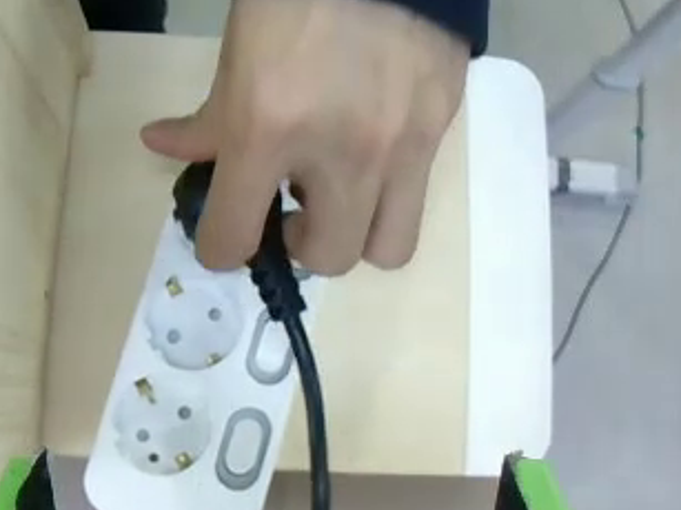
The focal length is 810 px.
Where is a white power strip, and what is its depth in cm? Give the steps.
Position in the image: (183, 460)
Endpoints: (121, 362), (286, 413)
Size in pixels = √((286 - 121)² + (413 - 362)²) = 173 px
Physical size ≈ 6.7 cm
Distance from the camera = focal length · physical size / size in pixels = 810 · 6.7 / 173 = 31.4 cm
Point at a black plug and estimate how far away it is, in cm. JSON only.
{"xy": [271, 271], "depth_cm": 28.1}
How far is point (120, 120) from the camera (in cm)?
36.5
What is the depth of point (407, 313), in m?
0.351
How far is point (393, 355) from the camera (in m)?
0.347
